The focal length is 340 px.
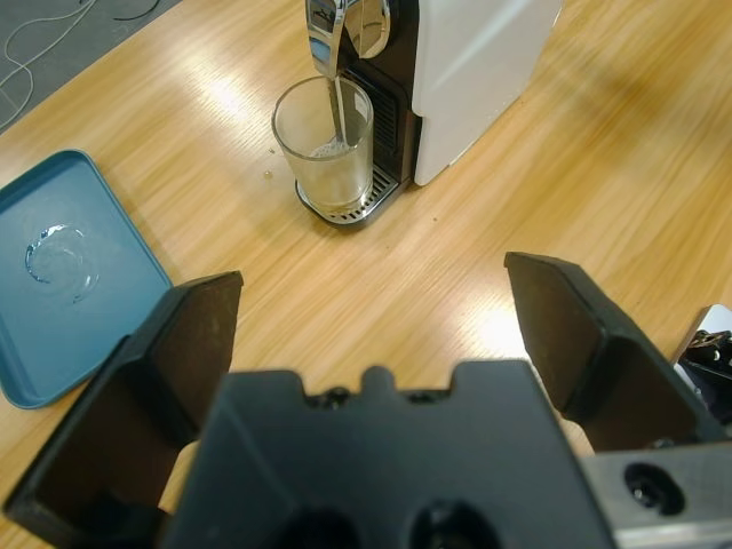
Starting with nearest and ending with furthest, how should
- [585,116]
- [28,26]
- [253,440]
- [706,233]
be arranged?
[253,440], [706,233], [585,116], [28,26]

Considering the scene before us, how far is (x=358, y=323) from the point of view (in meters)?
0.310

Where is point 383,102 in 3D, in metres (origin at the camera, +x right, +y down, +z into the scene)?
(0.007, -0.142, 0.248)

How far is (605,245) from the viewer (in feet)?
1.068

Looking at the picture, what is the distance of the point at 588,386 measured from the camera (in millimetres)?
79

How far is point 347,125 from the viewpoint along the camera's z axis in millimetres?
295

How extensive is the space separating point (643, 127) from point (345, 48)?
348 millimetres

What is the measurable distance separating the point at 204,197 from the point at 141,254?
8.3 centimetres

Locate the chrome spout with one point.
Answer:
(328,25)

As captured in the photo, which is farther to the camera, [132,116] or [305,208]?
[132,116]

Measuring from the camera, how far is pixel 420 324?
0.308 metres

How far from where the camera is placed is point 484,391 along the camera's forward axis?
54 millimetres

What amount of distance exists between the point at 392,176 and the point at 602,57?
0.308 m

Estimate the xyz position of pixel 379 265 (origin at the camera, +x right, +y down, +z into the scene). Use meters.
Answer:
(0.005, -0.029, 0.325)

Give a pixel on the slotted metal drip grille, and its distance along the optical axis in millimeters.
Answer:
(356, 206), 312 millimeters

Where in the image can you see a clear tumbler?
(326, 148)

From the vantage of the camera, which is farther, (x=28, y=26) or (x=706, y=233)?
(x=28, y=26)

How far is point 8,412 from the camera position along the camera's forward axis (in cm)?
29.2

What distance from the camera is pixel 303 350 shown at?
0.304 meters

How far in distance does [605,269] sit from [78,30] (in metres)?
2.246
